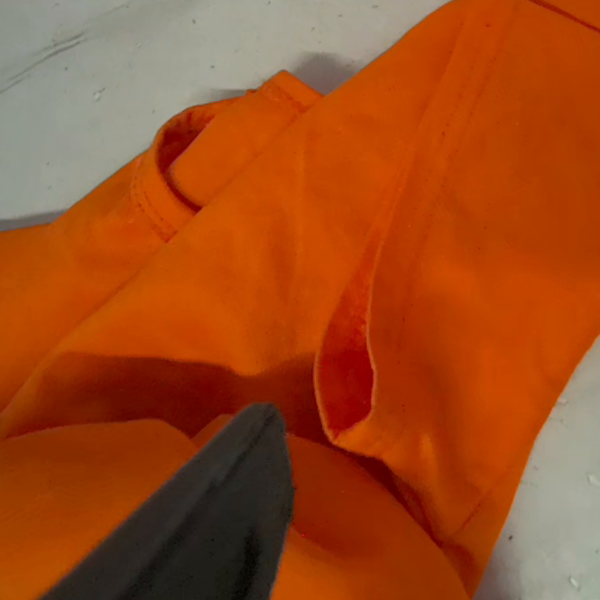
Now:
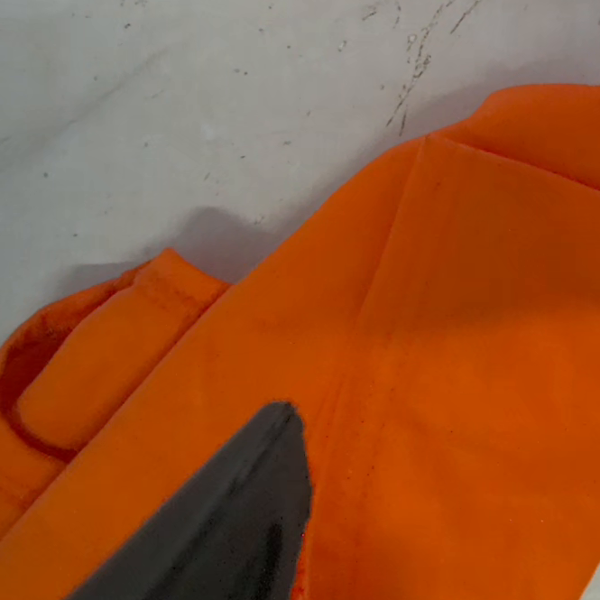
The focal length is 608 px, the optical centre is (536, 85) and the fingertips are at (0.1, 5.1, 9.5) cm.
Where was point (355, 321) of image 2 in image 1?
[417, 125]
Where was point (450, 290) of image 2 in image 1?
[493, 106]
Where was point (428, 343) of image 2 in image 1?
[473, 145]
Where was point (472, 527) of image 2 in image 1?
[498, 292]
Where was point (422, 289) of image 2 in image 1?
[472, 103]
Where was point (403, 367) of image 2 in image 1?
[453, 162]
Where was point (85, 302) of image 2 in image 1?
[220, 104]
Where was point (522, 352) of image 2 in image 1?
[548, 163]
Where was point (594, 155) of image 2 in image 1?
out of view
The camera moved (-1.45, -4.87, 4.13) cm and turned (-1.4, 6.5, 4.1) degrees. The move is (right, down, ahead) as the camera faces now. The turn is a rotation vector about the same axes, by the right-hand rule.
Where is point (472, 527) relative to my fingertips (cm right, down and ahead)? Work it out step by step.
Same point in image 1: (498, 292)
Lens distortion: small
Corrected for the turn = (498, 292) rotated by (1.4, -6.5, -4.1) degrees = (443, 283)
Shift in y = 283 - 527 = -244 px
Pixels from centre = 283 - 85 = 198 px
Depth = (focal length * move down - pixels from centre * move ahead) / shift = (608 * (-4.87) - 198 * 4.13) / (-244) = (-2960.96 - 817.74) / (-244) = -3778.7 / (-244) = 15.5 cm
Right of the camera ~ -1.6 cm
Down from the camera ~ 10.5 cm
Offset = (right, down, depth) - fingertips = (-1.6, 10.5, 15.5) - (0.1, 5.1, 9.5) = (-1.7, 5.4, 6.0) cm
Would closing now pinch that exact spot? no
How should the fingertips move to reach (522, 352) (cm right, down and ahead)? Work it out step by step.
Same point in image 1: (548, 163)
Lens distortion: small
Corrected for the turn = (548, 163) rotated by (1.4, -6.5, -4.1) degrees = (484, 150)
Shift in y = 150 - 352 = -202 px
Pixels from centre = 150 - 85 = 65 px
Depth = (focal length * move down - pixels from centre * move ahead) / shift = (608 * (-4.87) - 65 * 4.13) / (-202) = (-2960.96 - 268.45) / (-202) = -3229.41 / (-202) = 16.0 cm
Right of the camera ~ -0.4 cm
Down from the camera ~ 6.6 cm
Offset = (right, down, depth) - fingertips = (-0.4, 6.6, 16.0) - (0.1, 5.1, 9.5) = (-0.5, 1.5, 6.5) cm
Would closing now pinch that exact spot? no
